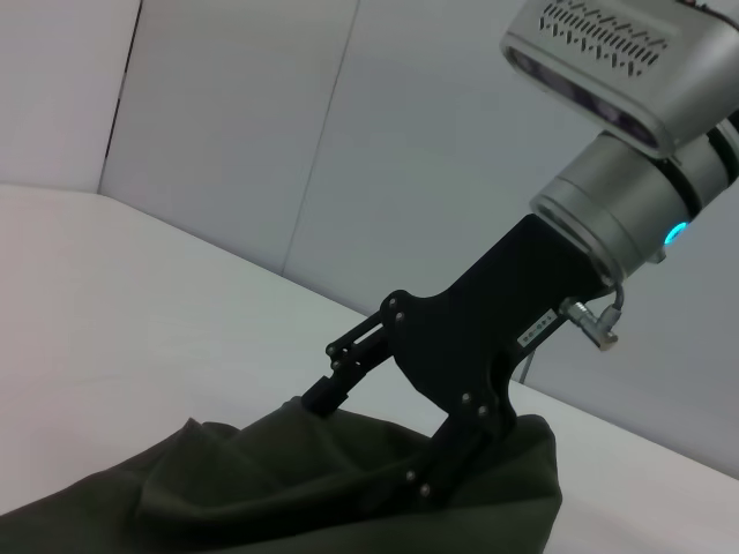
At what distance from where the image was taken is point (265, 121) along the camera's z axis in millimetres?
1030

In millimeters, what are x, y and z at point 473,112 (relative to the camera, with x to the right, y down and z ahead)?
(140, -211, 880)

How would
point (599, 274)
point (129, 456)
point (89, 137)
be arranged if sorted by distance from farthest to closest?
point (89, 137), point (129, 456), point (599, 274)

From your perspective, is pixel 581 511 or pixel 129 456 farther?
pixel 581 511

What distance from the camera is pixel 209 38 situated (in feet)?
3.484

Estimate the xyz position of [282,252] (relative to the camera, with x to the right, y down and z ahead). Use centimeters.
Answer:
(-11.6, -4.3, 103.0)

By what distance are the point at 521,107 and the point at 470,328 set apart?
0.590 m

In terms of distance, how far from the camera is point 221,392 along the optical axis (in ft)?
1.825

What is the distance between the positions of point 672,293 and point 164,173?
757mm

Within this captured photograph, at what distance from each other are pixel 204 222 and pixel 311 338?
1.311ft

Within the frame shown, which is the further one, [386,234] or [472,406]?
[386,234]

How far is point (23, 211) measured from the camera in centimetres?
92.1

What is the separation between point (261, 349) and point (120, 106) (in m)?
0.636

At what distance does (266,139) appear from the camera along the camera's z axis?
103.1 centimetres

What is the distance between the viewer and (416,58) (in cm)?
91.6

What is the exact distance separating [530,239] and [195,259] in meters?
0.710

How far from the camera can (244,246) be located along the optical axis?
3.485ft

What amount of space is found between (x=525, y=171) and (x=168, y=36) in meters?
0.603

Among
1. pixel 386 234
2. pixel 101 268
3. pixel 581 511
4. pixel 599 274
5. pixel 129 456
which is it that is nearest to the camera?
pixel 599 274

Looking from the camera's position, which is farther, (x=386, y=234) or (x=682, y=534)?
(x=386, y=234)

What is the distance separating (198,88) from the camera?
3.531ft

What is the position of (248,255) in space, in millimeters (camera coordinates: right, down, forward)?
(-169, -39, 1058)

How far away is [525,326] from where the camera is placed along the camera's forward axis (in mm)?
318
